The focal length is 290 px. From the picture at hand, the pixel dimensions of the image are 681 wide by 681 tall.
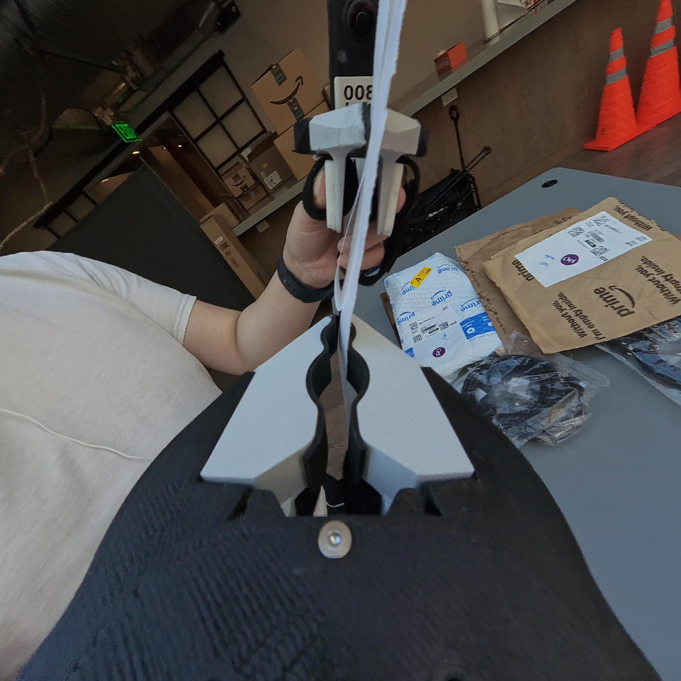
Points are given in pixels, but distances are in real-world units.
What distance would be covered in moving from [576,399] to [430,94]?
2.402 metres

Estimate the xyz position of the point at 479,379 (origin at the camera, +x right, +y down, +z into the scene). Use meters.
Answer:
(0.221, 0.062, 0.454)

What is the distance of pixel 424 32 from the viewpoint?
115.16 inches

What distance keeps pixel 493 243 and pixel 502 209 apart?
0.289 m

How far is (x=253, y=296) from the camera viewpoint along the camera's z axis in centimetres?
253.7

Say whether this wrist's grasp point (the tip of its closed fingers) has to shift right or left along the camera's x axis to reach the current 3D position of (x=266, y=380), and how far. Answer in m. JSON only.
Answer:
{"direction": "left", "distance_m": 0.022}

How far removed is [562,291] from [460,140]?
100.11 inches

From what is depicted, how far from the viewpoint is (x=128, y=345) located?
33.6 centimetres

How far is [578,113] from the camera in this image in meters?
2.305

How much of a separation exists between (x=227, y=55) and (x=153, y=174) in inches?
102.15

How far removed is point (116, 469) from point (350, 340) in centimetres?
29.6

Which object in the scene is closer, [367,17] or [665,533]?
[367,17]

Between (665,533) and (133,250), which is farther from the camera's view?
(133,250)

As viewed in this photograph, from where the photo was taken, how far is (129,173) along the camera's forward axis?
432.9cm

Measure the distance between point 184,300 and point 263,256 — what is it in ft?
8.455

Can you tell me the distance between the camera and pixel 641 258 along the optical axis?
1.413 feet

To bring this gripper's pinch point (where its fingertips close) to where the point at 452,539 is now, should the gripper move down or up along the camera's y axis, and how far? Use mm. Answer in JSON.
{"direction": "down", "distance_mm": 48}

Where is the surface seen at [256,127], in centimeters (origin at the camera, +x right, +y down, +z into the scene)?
(-115.8, -292.9, 392.8)

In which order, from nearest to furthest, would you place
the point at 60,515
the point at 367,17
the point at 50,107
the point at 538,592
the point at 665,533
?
1. the point at 538,592
2. the point at 367,17
3. the point at 60,515
4. the point at 665,533
5. the point at 50,107

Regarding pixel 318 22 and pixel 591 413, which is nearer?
pixel 591 413

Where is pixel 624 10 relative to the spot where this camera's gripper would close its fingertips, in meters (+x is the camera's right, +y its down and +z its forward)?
(1.955, -2.260, 1.813)

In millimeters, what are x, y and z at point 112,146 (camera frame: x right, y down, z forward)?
(-3137, -2673, 3933)

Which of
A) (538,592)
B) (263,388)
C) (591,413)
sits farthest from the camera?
(591,413)

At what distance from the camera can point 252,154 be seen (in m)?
2.692

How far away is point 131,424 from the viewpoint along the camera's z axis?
0.968 feet

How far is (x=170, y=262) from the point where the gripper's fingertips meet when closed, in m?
2.906

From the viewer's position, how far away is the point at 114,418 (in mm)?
289
